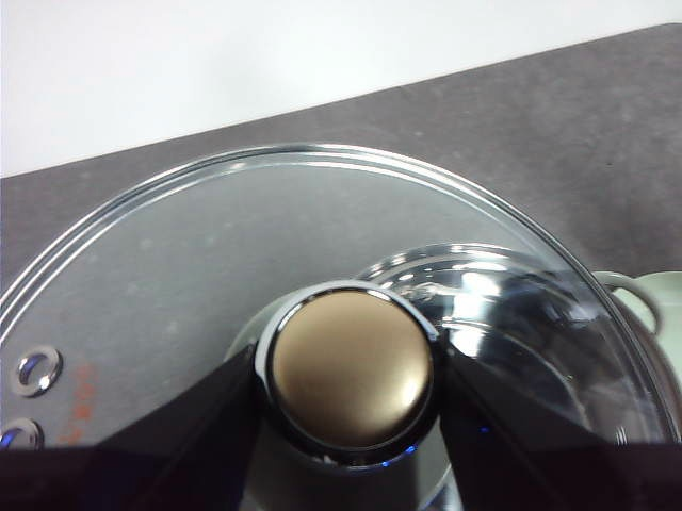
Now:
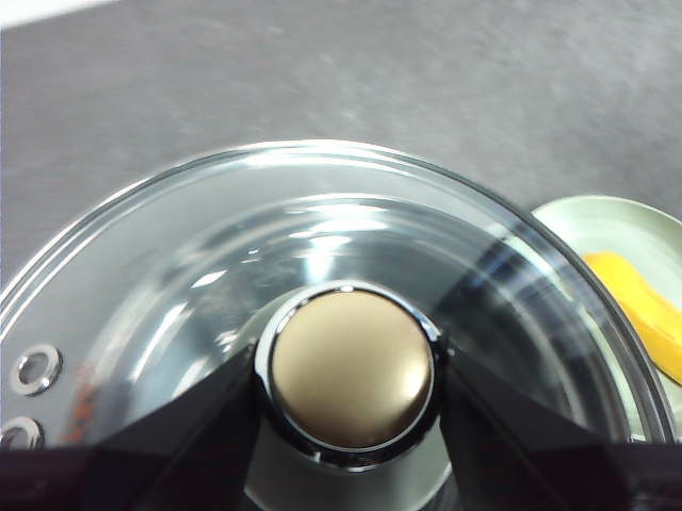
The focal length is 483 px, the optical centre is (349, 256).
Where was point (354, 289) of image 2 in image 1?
moved
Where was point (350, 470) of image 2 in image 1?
moved
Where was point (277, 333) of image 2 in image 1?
moved
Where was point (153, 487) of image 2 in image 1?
on the gripper
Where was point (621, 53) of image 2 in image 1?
out of view
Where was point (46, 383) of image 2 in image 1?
moved
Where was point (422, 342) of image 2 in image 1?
moved
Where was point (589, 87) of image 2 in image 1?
out of view
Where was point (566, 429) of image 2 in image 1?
on the gripper
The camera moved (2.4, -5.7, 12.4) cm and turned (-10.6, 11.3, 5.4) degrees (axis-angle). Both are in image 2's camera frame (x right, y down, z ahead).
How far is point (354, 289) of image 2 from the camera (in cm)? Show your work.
Match in image 1: it moved, so can't triangulate
Estimated depth ≈ 11.5 cm
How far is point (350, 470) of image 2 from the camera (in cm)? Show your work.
Match in image 1: it moved, so can't triangulate
Estimated depth ≈ 10.0 cm
